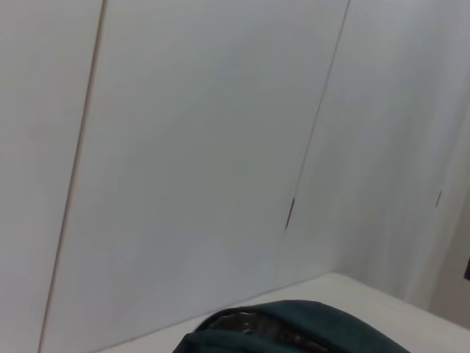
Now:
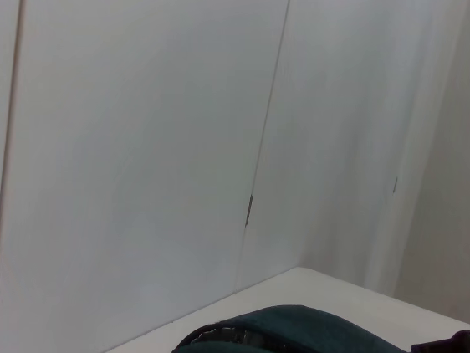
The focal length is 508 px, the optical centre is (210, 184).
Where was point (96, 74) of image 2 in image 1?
[159, 77]
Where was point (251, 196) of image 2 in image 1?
[292, 199]
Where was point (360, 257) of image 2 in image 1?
[396, 268]
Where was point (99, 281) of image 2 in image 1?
[146, 268]
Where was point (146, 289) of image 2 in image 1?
[187, 279]
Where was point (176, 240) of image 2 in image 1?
[217, 236]
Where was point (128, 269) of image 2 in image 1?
[172, 260]
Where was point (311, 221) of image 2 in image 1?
[349, 228]
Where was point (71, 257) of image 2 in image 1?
[123, 244]
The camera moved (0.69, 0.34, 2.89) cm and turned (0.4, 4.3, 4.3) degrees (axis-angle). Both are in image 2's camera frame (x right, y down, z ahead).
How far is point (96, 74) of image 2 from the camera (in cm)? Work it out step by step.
Match in image 1: (159, 77)
Lens distortion: small
Corrected for the turn = (159, 77) rotated by (-0.4, -4.3, -4.3) degrees = (112, 85)
Disparity in x = 112 - 96 = 16 px
Pixels from centre = 112 - 210 = -98 px
Depth = (focal length × move right - pixels from centre × move ahead) / disparity = (508 × 0.69 - (-98) × 2.89) / 16 = (350.52 - (-283.22)) / 16 = 633.74 / 16 = 39.6 cm
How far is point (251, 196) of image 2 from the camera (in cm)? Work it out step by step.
Match in image 1: (292, 199)
Lens distortion: small
Corrected for the turn = (292, 199) rotated by (-0.4, -4.3, -4.3) degrees = (254, 198)
Disparity in x = 254 - 251 = 3 px, too small to triangulate
Estimated depth ≈ 66.9 cm
